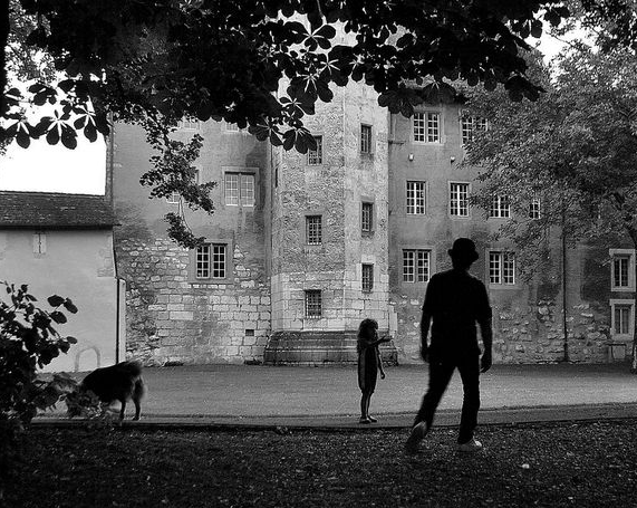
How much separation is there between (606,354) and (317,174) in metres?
15.7

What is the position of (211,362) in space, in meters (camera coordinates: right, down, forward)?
(-4.47, 4.52, 36.86)

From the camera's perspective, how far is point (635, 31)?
9.33 meters

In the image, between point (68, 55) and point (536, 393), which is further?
point (536, 393)

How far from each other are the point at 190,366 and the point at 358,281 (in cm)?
742

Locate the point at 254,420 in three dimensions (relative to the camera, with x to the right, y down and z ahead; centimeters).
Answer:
(-80, 210, 1114)

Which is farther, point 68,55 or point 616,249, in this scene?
point 616,249

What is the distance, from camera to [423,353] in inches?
306

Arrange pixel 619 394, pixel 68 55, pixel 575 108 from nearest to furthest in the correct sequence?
pixel 68 55 → pixel 619 394 → pixel 575 108

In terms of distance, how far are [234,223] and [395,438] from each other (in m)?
29.3

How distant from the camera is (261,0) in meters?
7.47

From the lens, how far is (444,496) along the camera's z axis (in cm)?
581

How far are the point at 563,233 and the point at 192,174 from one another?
21.5 m

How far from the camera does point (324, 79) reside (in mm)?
7671

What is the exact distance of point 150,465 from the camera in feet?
22.1

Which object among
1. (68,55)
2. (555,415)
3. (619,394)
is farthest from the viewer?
(619,394)

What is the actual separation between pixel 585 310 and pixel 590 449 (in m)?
33.0

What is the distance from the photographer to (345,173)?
3485 cm

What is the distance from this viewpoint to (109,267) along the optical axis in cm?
2902

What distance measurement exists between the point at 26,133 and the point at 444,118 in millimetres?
32954

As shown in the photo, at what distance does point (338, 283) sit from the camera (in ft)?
113

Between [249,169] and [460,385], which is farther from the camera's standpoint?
[249,169]

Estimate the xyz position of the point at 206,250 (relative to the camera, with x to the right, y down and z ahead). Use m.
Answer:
(-4.73, -0.14, 37.40)
